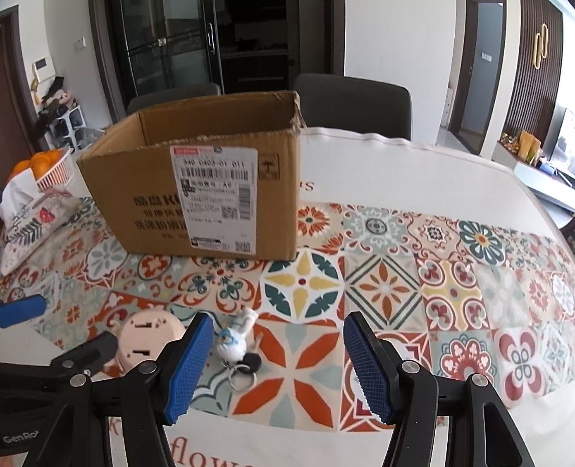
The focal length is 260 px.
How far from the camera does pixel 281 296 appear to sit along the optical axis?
256mm

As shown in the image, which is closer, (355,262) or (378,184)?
(355,262)

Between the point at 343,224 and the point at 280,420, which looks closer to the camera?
the point at 280,420

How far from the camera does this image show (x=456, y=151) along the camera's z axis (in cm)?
53.8

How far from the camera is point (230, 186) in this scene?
21.6cm

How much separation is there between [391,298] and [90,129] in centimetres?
208.3

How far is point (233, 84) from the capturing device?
2892mm

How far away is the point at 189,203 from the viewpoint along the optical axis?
23.1 cm

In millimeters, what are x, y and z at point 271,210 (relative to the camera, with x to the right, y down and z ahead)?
(-14, -21, 234)

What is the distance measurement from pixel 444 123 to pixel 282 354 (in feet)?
12.542

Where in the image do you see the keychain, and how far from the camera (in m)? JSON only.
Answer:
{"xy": [235, 341], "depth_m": 0.195}

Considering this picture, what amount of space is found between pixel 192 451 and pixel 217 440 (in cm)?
2.5

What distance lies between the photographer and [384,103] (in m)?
0.655

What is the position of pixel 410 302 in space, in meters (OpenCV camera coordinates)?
(0.133, 0.072, 0.245)

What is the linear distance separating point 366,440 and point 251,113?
37.5cm

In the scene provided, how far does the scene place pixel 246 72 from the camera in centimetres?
277.0

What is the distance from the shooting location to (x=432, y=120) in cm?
121.9

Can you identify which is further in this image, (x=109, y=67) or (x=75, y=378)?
(x=109, y=67)
